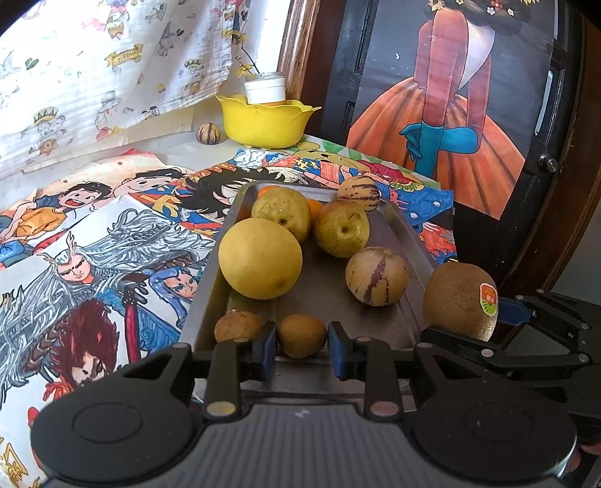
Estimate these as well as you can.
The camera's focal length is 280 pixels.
| farther of the longan at [301, 335] and point [224, 45] | point [224, 45] |
| camera distance difference point [493, 236] vs point [280, 359] | 66.9 cm |
| point [405, 329] z distance from camera | 19.4 cm |
| how much farther point [503, 201] is than point [219, 41] | 33.9 cm |
| point [326, 119] distance from viewpoint | 82.7 cm |
